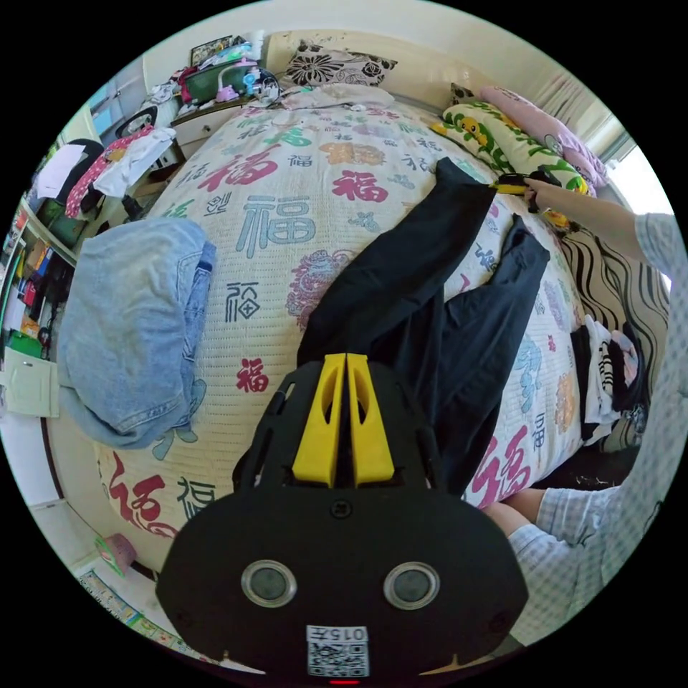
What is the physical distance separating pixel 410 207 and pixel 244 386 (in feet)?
1.552

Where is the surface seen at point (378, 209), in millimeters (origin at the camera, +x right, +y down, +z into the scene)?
(65, -288, 349)

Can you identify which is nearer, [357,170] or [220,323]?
[220,323]

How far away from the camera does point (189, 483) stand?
0.208 m

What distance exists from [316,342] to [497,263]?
453 millimetres

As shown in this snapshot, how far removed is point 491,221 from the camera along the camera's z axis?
41.3cm

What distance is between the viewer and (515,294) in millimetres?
325

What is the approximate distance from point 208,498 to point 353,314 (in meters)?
0.355

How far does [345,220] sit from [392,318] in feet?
0.710

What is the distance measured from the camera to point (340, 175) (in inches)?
14.25

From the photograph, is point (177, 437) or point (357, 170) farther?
point (357, 170)

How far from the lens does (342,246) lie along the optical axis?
1.041ft

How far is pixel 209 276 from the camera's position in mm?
258

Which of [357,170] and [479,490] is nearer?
[479,490]

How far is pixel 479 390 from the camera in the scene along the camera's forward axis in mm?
283

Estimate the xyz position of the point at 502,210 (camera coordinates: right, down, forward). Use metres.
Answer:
(0.525, -0.475, 0.453)

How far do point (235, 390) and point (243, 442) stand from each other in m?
0.073

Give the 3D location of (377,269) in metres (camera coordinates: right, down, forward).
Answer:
(0.049, -0.130, 0.305)

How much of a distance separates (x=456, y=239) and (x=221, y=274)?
45.0 centimetres

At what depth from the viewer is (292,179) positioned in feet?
1.115

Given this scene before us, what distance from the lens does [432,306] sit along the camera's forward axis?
29.5 centimetres
